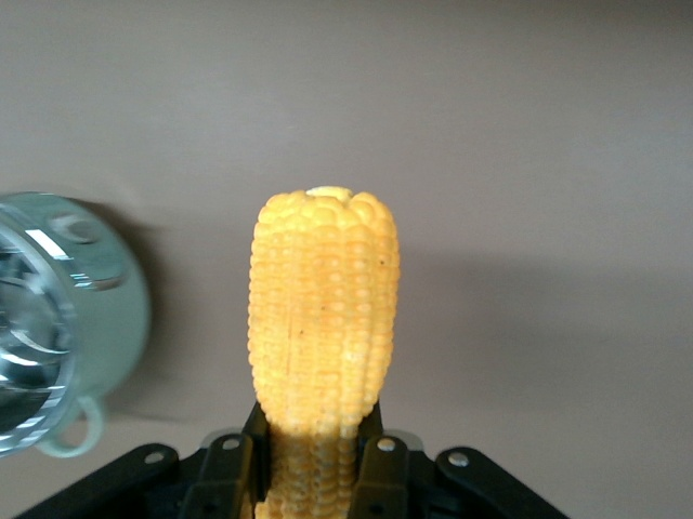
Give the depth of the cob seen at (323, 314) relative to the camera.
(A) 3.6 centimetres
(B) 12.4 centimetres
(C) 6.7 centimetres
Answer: B
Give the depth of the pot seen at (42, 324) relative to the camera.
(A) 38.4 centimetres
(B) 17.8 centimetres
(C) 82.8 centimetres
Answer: A
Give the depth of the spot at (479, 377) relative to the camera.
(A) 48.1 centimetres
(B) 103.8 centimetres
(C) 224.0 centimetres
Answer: A
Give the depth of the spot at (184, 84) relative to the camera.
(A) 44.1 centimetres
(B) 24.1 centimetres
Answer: A
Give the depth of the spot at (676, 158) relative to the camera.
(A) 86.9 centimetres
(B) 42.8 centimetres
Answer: B
